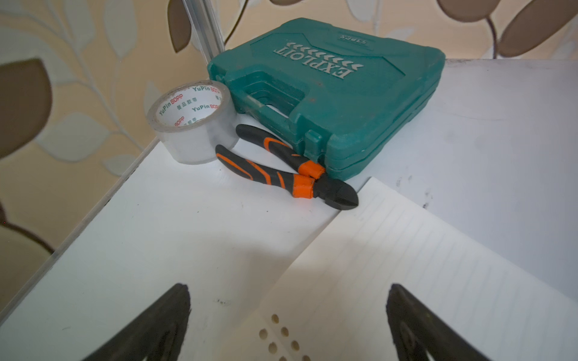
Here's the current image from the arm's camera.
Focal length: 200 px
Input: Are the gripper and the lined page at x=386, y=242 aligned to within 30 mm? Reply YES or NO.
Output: NO
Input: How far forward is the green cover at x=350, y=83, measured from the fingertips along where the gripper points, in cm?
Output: 16.1 cm
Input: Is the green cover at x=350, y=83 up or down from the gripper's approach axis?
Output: up
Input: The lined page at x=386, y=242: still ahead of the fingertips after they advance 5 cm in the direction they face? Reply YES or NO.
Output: YES
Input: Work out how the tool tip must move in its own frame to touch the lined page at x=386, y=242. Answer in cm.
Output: 7.9 cm right, 2.8 cm down, 6.1 cm forward
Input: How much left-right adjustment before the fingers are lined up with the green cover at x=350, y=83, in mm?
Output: 62 mm right
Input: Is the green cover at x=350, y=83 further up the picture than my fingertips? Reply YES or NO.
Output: YES
